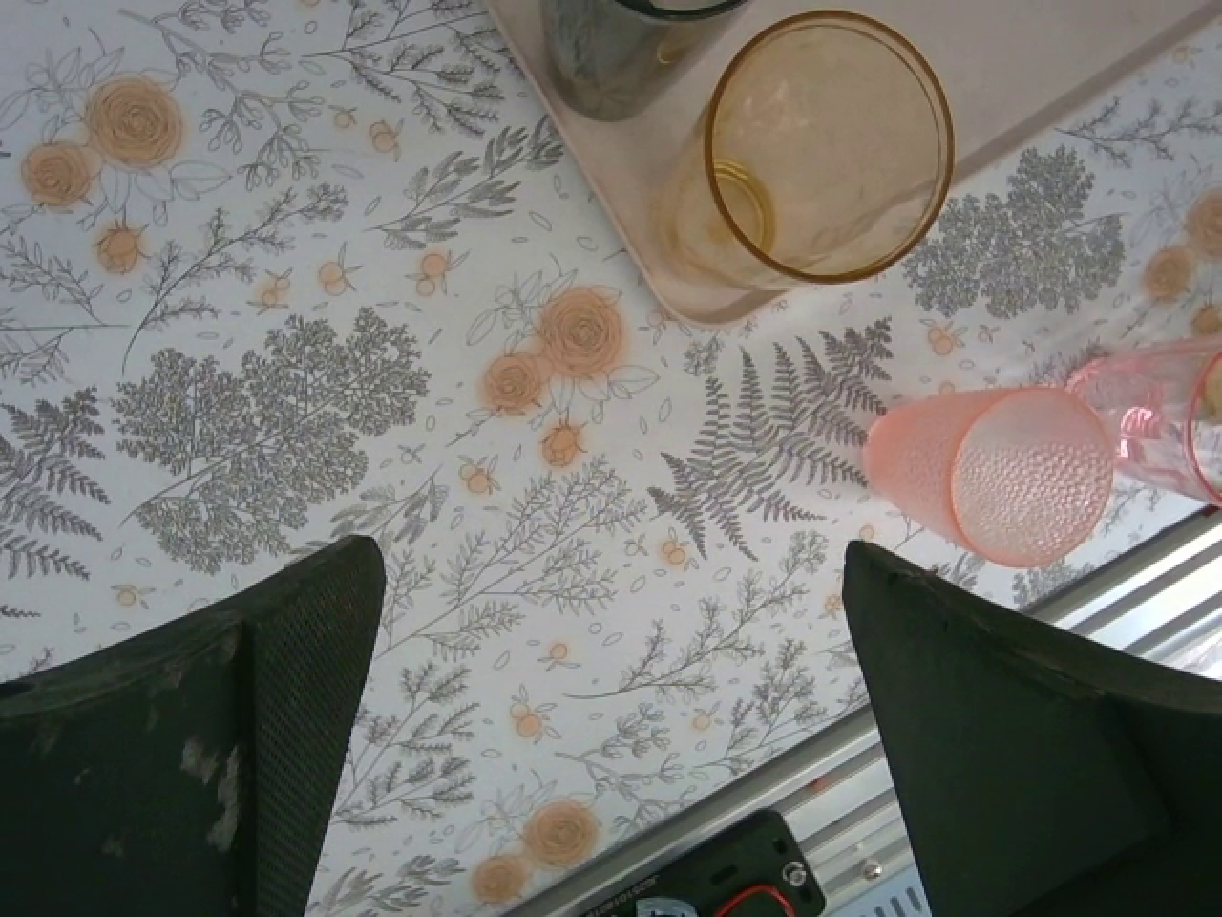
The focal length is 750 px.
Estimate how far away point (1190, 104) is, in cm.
40.6
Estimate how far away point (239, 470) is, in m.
0.356
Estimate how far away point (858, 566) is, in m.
0.140
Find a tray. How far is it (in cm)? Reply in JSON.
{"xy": [1016, 62], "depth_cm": 38.5}
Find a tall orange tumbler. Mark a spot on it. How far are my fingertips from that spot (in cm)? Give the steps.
Where the fingertips would meet: at (610, 554), depth ~ 14.9 cm
Tall orange tumbler: at (1003, 469), depth ~ 31.3 cm
Ahead = object depth - fingertip depth = 31.3 - 14.9 = 16.4 cm
Right of the fingertips ~ 16.7 cm
Down from the fingertips ~ -1.5 cm
Distance = sqrt(ahead**2 + right**2 + down**2) = sqrt(16.4**2 + 16.7**2 + (-1.5)**2) = 23.5 cm
